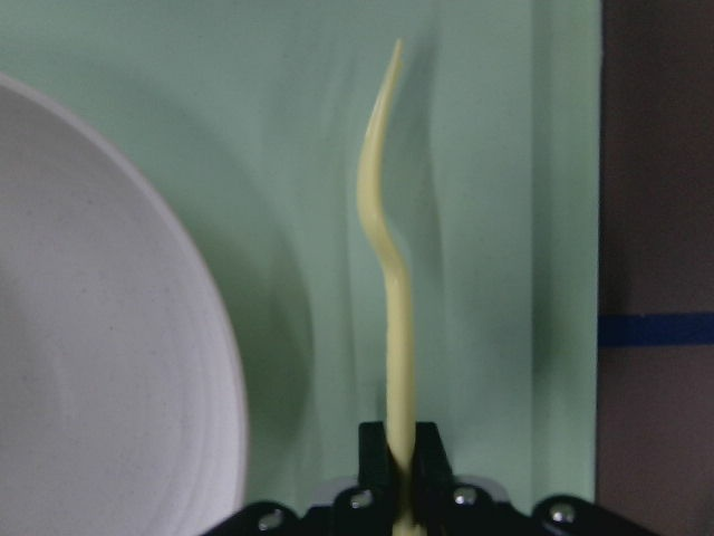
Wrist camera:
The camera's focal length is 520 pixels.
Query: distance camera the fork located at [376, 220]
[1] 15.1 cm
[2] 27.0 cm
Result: [1]
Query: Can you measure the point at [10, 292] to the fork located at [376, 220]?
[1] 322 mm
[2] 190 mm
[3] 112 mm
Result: [3]
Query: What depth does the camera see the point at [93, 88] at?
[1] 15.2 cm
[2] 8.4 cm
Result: [1]
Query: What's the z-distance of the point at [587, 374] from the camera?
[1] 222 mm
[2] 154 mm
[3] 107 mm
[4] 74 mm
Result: [2]
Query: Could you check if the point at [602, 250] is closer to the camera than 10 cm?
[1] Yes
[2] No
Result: [2]
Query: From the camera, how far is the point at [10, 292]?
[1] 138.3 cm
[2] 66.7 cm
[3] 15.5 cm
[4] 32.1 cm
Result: [3]
